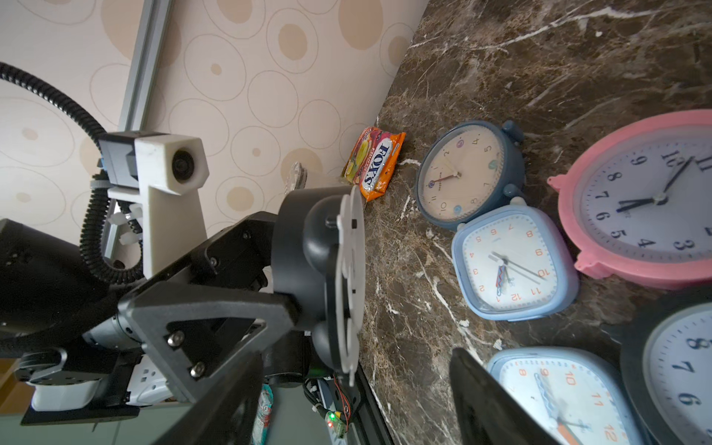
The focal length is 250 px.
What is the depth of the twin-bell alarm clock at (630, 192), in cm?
16.6
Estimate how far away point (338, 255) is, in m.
0.105
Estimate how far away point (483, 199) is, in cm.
26.8
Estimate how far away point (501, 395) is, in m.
0.070
